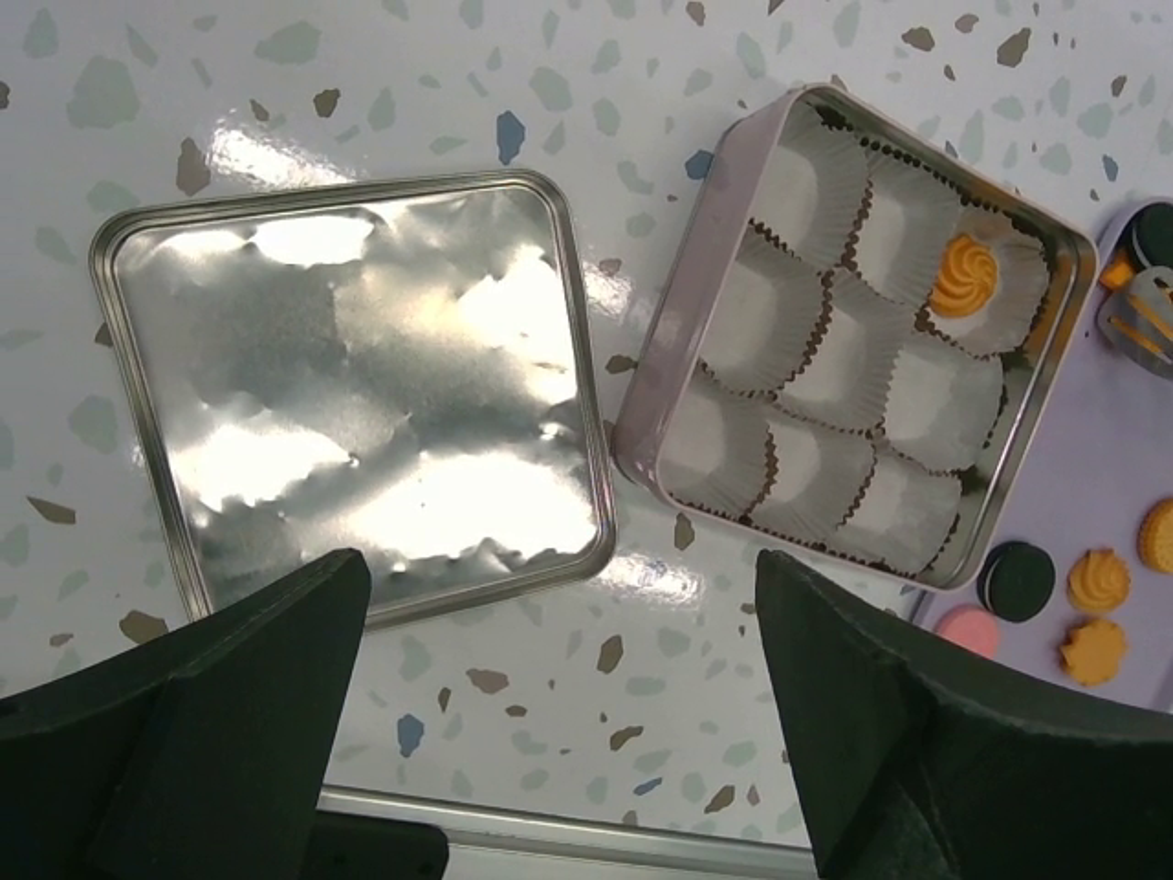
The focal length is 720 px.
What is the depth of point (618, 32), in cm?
30.9
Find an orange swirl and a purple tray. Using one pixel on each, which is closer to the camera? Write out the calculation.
Orange swirl: at (966, 279), depth ≈ 35.8 cm
Purple tray: at (1093, 472), depth ≈ 42.4 cm
Depths: 35.8 < 42.4
Closer: orange swirl
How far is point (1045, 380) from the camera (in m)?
0.34
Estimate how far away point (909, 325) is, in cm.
33.1
